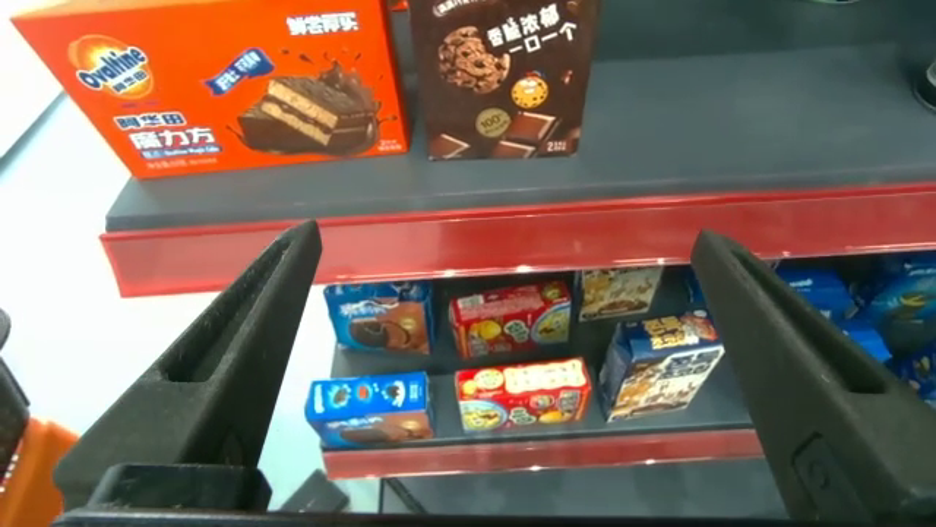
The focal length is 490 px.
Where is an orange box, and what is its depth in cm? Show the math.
Pixel: (220, 85)
Opposite edges: (65, 89), (399, 89)
Apparent size = 399 - 65 = 334 px
Real size ≈ 16.9 cm
Distance = focal length × real size / apparent size = 490 × 16.9 / 334 = 24.8 cm
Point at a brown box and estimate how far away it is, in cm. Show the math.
Pixel: (502, 49)
Opposite edges: (419, 79), (587, 79)
Apparent size = 587 - 419 = 168 px
Real size ≈ 8.3 cm
Distance = focal length × real size / apparent size = 490 × 8.3 / 168 = 24.2 cm
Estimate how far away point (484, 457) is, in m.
0.573
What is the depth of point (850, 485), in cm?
7.5
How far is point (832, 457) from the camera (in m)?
0.078
